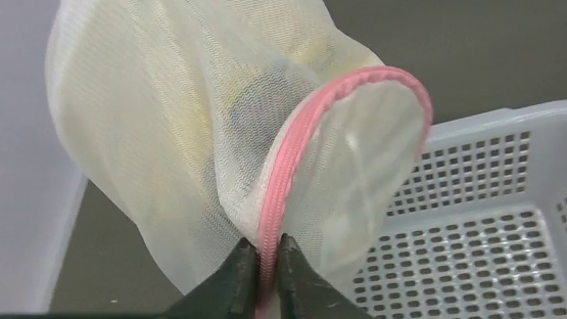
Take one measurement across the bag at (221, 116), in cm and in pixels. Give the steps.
Physical size ≈ 13.3 cm
Endpoints: (127, 214), (326, 9)
Apparent size = √((326 - 127)² + (214 - 9)²) = 286 px
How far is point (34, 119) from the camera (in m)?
0.587
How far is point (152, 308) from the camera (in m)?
0.491
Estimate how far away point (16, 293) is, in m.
0.558
